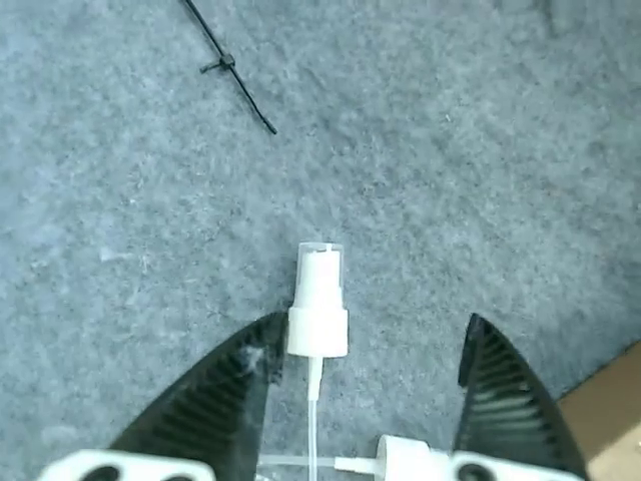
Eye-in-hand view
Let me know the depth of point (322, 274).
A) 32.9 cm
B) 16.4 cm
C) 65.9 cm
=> B
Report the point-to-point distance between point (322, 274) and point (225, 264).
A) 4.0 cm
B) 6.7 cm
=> A
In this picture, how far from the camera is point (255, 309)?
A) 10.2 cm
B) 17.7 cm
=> B
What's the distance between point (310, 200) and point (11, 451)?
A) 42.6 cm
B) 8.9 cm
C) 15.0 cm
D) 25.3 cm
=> C
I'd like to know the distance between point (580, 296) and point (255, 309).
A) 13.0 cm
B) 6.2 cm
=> A
